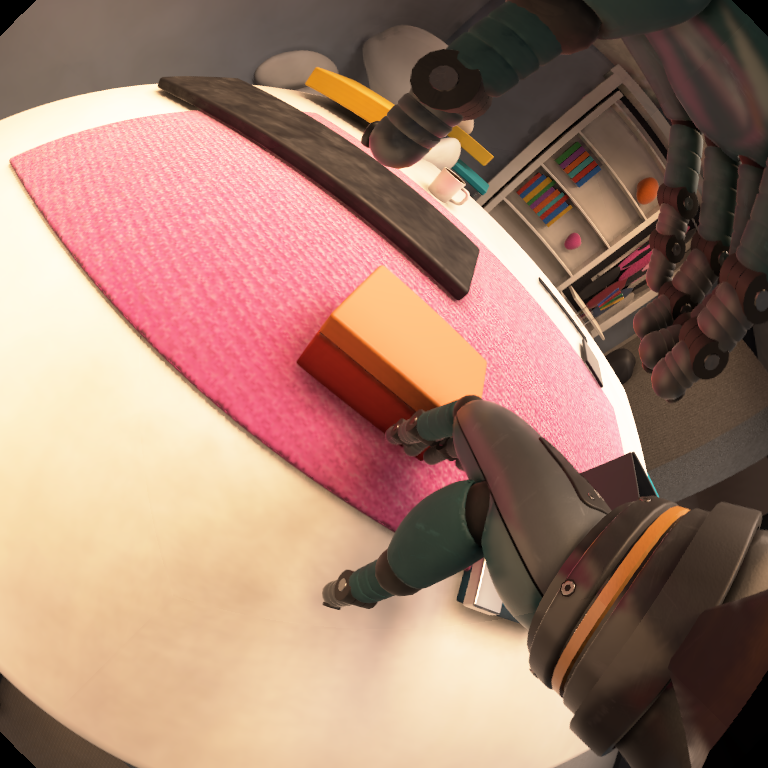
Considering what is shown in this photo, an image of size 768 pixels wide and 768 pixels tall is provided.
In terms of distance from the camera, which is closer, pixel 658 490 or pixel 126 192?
pixel 126 192

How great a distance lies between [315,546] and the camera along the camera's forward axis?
190mm

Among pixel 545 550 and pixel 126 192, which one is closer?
pixel 545 550

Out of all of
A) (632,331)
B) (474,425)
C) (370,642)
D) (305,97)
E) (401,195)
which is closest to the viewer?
(474,425)

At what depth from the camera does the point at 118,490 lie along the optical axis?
13.0 centimetres

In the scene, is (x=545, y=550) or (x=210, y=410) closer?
(x=545, y=550)

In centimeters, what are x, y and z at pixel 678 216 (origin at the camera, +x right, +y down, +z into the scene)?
(11.3, -6.4, 6.9)

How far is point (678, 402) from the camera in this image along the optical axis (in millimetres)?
1762

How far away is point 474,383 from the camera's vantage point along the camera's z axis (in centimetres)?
26.2

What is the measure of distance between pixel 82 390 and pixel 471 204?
1.28 metres

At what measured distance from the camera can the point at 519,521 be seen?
0.07 m

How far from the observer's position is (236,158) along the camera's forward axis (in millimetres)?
329

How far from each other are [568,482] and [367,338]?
0.517 ft

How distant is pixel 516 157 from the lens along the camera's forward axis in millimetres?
2035

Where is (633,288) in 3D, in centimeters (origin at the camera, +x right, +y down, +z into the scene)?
(248.2, -95.0, 230.8)

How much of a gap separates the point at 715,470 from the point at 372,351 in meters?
3.05

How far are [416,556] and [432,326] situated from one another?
0.20 meters

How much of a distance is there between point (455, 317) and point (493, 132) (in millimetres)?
2951

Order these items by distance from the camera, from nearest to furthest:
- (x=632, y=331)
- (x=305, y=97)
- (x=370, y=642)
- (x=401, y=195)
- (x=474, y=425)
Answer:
1. (x=474, y=425)
2. (x=370, y=642)
3. (x=401, y=195)
4. (x=305, y=97)
5. (x=632, y=331)

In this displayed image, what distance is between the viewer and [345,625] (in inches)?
6.68

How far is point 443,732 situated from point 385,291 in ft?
1.30

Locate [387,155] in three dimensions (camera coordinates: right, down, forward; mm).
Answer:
(1, -57, 64)

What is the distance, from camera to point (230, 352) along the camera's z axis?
212 millimetres
